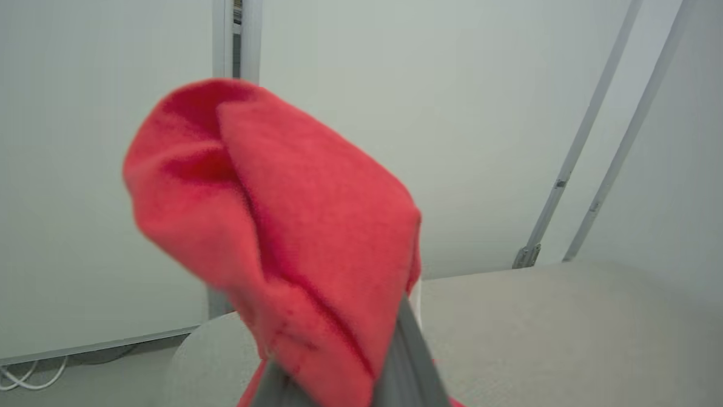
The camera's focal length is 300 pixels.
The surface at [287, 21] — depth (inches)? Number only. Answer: 20.4
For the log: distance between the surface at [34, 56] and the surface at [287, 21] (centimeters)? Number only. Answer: 38.4
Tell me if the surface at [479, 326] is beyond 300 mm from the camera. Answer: Yes
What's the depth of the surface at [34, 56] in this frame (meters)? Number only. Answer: 0.395
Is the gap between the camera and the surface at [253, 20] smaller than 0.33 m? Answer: No
